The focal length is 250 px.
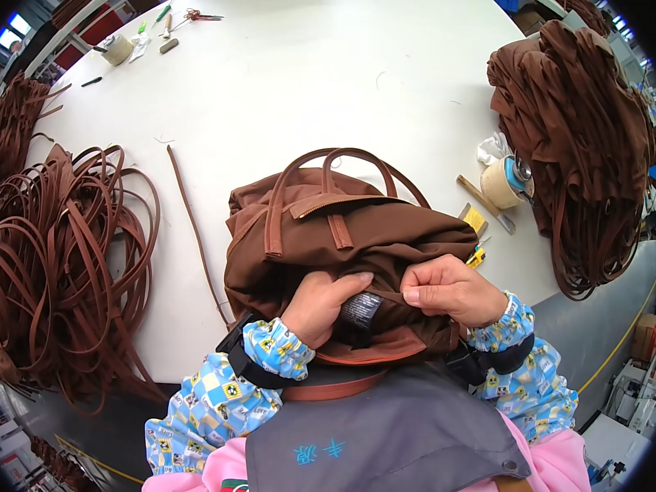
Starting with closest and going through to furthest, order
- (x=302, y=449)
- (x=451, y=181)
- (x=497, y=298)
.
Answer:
(x=302, y=449)
(x=497, y=298)
(x=451, y=181)

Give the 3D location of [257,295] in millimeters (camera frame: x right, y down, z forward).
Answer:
(-82, 58, 283)

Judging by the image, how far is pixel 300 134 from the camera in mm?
434

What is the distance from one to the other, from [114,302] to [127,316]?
0.042 meters

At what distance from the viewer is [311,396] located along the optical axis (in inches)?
8.82

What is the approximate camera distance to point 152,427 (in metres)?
0.159

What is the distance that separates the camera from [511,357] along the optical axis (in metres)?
0.187

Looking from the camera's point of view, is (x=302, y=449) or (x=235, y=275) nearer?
(x=302, y=449)

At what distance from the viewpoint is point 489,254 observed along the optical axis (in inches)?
16.33

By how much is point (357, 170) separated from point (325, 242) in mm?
238

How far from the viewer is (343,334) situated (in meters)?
0.261

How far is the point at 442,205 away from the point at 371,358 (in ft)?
1.017

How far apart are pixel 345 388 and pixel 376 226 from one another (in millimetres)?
167

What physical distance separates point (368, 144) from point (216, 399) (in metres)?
0.443

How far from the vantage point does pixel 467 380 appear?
22.9 centimetres

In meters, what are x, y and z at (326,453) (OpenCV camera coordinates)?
(0.001, 0.149, 0.135)

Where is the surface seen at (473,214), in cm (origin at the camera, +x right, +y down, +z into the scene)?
(27.5, -6.1, 41.5)

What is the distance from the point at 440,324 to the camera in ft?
0.731

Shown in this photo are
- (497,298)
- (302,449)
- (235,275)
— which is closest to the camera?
(302,449)

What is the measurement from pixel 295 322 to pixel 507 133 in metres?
0.580

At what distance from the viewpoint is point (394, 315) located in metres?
0.231

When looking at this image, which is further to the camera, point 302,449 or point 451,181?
point 451,181

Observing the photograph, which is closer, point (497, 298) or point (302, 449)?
point (302, 449)
